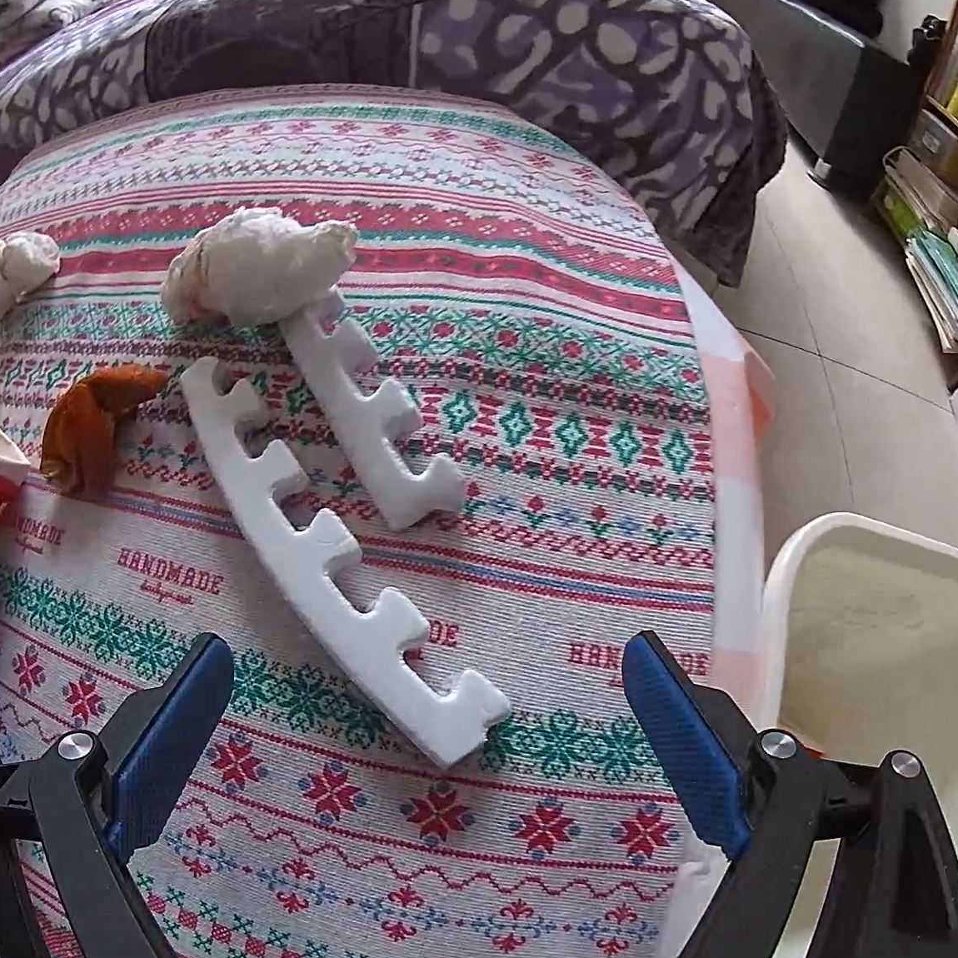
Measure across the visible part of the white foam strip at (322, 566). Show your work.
Actual span ≈ 2.3 cm
Edge pixels: (285, 597), (355, 539)
Span in the image = √((355 - 285)² + (597 - 539)²) = 91 px
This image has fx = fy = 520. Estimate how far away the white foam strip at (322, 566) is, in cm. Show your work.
Depth = focal length · actual span / span in the image = 520 · 2.3 / 91 = 13.1 cm
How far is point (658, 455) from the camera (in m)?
0.15
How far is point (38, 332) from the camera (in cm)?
18.9
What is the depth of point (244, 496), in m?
0.14
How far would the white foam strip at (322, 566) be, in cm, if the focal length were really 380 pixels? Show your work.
Depth = focal length · actual span / span in the image = 380 · 2.3 / 91 = 9.6 cm
